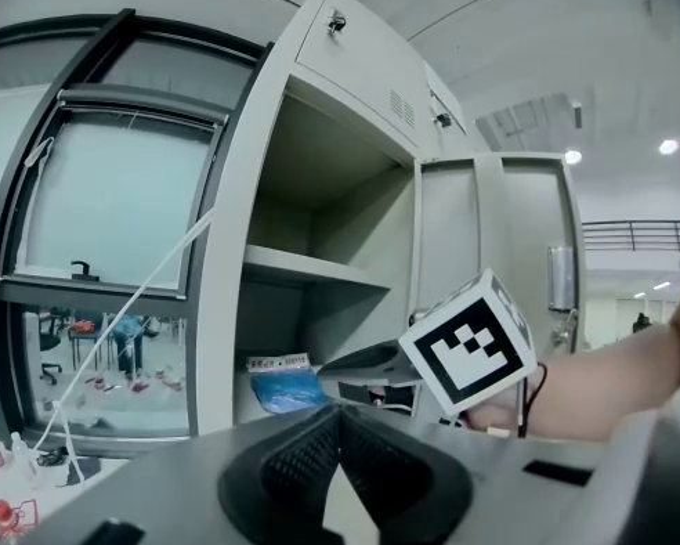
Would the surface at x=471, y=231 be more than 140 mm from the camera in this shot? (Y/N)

Y

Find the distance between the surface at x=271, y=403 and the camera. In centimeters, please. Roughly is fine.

24 cm

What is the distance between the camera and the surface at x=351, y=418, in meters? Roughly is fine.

0.08 m

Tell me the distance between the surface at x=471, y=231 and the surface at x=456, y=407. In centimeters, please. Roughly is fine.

27 cm

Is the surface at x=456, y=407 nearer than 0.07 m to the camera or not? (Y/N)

N

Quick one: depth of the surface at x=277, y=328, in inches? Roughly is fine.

24 in

